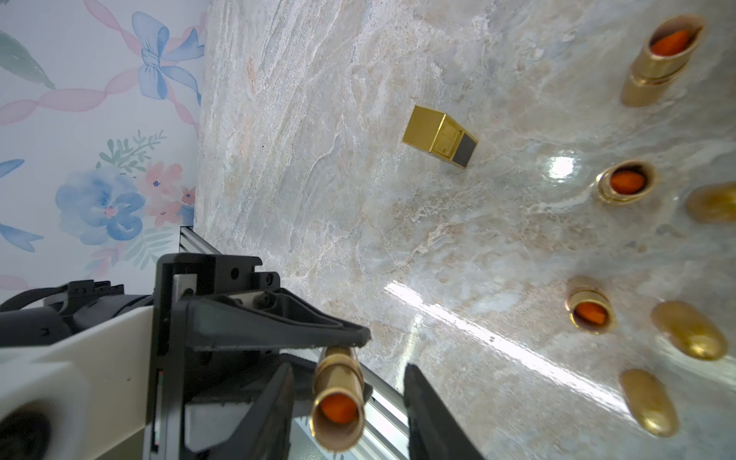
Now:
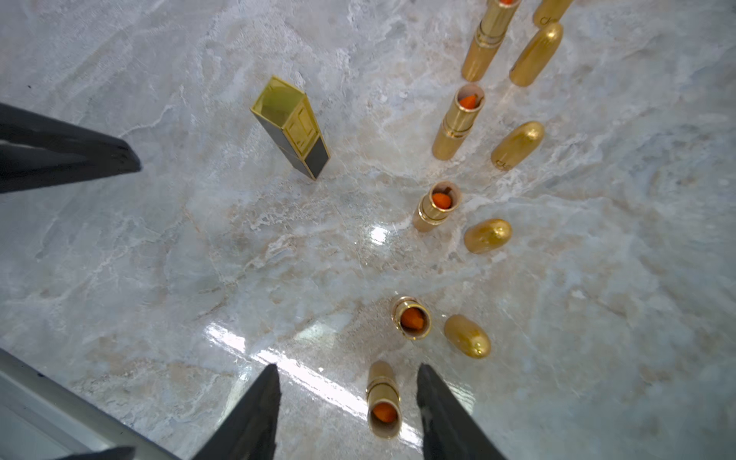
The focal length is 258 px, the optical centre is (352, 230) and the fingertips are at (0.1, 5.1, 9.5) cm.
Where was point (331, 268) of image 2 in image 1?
[492, 251]
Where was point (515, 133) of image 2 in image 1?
out of view
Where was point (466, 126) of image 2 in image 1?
[674, 68]
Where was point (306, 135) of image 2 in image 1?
[451, 140]
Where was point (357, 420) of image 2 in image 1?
[535, 390]
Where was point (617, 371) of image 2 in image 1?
out of view
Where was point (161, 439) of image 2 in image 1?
[375, 369]
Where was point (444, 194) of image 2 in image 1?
[633, 172]
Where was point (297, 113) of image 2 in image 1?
[440, 131]
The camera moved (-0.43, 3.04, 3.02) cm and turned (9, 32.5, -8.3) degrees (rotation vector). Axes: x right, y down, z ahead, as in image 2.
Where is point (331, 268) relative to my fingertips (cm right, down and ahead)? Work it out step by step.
Match in image 1: (492, 251)
Lens distortion: small
With the camera's turn undone = (492, 251) rotated by (-9, -32.5, 8.3) degrees = (329, 297)
Disparity in y = 297 - 268 = 29 px
Pixels from centre = 297 - 230 = 67 px
Depth = (focal length * move down - pixels from centre * move ahead) / disparity = (258 * 3.04 - 67 * 3.02) / 29 = (784.32 - 202.34) / 29 = 581.98 / 29 = 20.1 cm
Right of the camera ≈ -1.6 cm
Down from the camera ≈ 2.7 cm
From the fingertips = (right, down, depth) - fingertips = (-1.6, 2.7, 20.1) - (0.1, 5.1, 9.5) = (-1.7, -2.4, 10.6) cm
Would closing now pinch that exact spot? no
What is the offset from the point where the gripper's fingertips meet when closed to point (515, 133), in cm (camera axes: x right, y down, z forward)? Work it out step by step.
Match in image 1: out of view, so can't triangulate
Depth ≈ 16.8 cm
Right of the camera ≈ 10.7 cm
Down from the camera ≈ -5.9 cm
From the fingertips = (right, down, depth) - fingertips = (10.7, -5.9, 16.8) - (0.1, 5.1, 9.5) = (10.6, -11.0, 7.3) cm
Would closing now pinch that exact spot? no
